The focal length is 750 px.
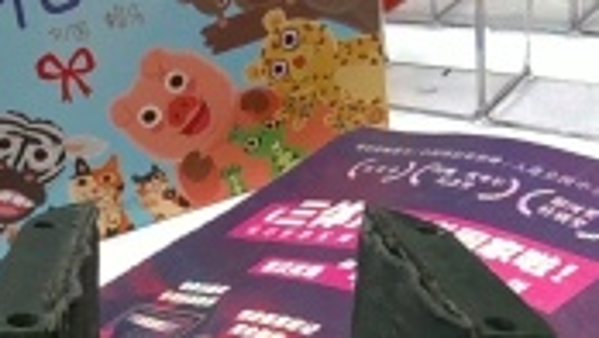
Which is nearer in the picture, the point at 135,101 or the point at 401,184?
the point at 401,184

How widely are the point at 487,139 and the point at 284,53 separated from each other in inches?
3.82

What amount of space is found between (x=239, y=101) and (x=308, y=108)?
32 millimetres

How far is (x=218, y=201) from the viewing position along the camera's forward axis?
343 millimetres

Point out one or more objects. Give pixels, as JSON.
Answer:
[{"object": "purple magazine", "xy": [504, 256]}]

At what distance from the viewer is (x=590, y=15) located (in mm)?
439

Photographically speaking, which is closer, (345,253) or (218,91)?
(345,253)

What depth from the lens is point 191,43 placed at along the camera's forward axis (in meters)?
0.310

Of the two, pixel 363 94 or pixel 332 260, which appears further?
pixel 363 94

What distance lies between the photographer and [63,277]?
0.264 feet

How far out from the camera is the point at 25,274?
0.081m

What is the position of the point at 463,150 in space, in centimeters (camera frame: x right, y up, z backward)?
(5.5, 0.6, -27.3)

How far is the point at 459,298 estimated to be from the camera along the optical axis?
0.271 feet

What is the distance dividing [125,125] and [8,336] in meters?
0.252

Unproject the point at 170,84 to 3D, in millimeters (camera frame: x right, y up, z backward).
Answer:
(-55, 35, -314)

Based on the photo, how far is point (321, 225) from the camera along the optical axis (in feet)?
0.845

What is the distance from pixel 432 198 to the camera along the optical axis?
249 mm

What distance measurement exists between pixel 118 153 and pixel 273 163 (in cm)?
7.1
